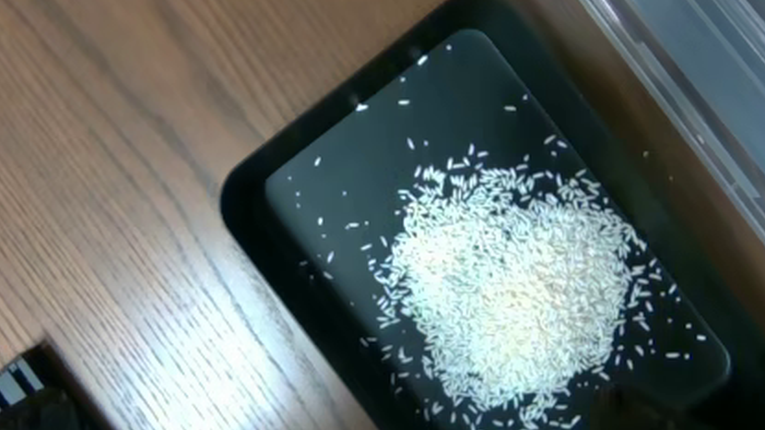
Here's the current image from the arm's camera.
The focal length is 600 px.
> If the gripper must move away from the rice, should it shift right or left in this view?
Left
> In which direction, left or right, would the rice travel across the frame if it were taken away from the middle?
Right
